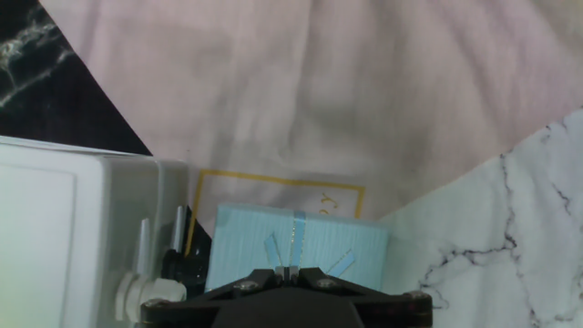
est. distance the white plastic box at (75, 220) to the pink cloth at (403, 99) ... 320 millimetres
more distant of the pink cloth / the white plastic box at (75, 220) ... the pink cloth
